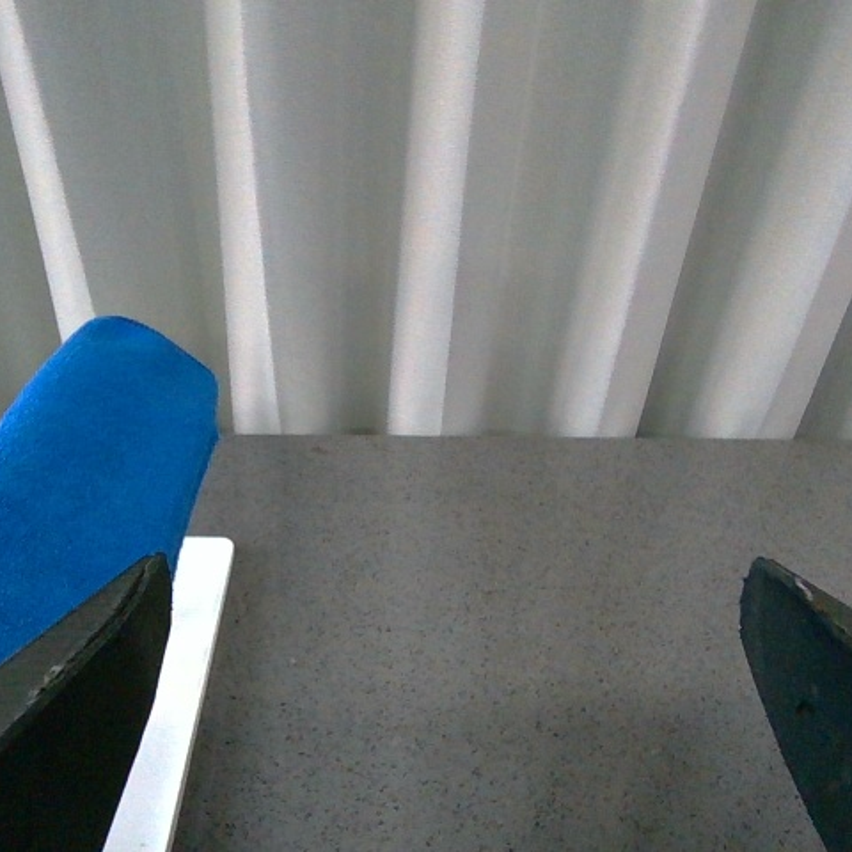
- Camera distance of the blue fluffy towel at column 82, row 483?
- 32.4 cm.
- side-to-side offset of the blue fluffy towel at column 82, row 483 from fingertips
- 14.7 cm left.
